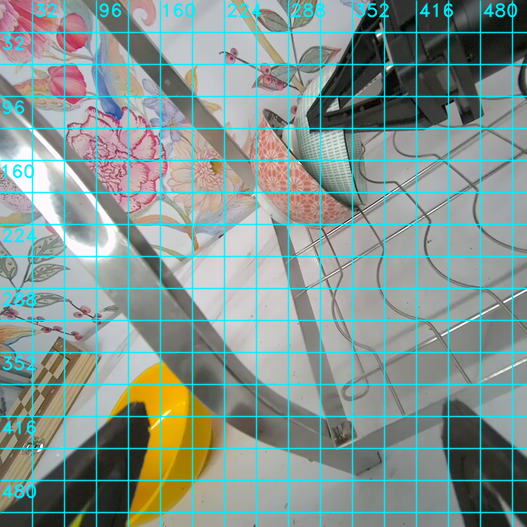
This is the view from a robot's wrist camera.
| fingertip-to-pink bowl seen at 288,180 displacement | Left: 2 millimetres, up: 27 millimetres, forward: 166 millimetres. |
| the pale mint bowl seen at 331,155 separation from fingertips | 178 millimetres. |
